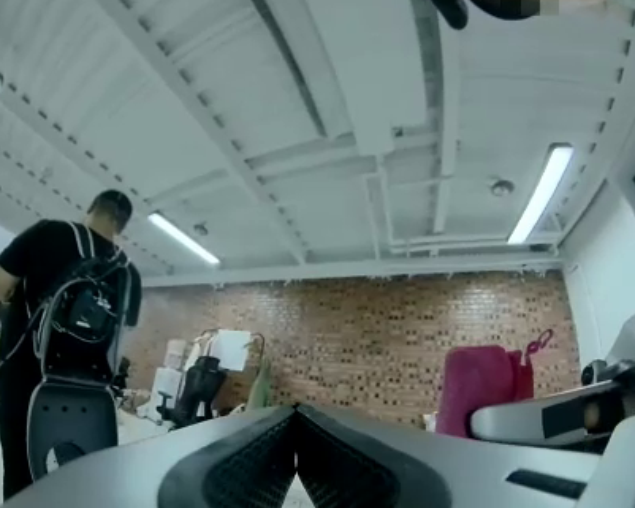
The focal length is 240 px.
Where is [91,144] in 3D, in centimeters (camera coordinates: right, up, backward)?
(-246.0, 133.1, -190.9)

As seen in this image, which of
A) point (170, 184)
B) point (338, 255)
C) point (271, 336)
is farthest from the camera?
point (338, 255)

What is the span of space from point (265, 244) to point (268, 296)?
779 mm

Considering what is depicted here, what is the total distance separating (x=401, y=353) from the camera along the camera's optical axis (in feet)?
8.125

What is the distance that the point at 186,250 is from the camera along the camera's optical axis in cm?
390.5

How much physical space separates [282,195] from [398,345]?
2.133m

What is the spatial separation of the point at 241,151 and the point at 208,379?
2344 mm

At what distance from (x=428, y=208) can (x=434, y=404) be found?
6.823 ft

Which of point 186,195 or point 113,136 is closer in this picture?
point 113,136

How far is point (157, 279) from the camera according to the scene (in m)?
4.487

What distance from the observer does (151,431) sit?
2093mm

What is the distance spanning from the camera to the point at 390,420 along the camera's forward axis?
2131 mm

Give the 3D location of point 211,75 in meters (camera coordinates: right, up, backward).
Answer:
(-0.749, 1.381, -1.506)

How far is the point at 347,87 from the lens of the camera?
1312 millimetres

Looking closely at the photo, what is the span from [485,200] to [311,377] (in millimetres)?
2761

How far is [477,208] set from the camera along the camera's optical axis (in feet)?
7.848

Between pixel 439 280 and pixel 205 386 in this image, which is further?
pixel 439 280

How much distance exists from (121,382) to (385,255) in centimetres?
394.8

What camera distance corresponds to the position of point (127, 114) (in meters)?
1.693

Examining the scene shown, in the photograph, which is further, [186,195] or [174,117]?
[186,195]

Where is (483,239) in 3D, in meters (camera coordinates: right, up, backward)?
(1.835, 0.194, -2.427)

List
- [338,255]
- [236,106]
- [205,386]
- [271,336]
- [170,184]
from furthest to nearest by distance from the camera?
[338,255] > [271,336] > [170,184] > [205,386] > [236,106]

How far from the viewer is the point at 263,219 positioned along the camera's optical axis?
2974 millimetres
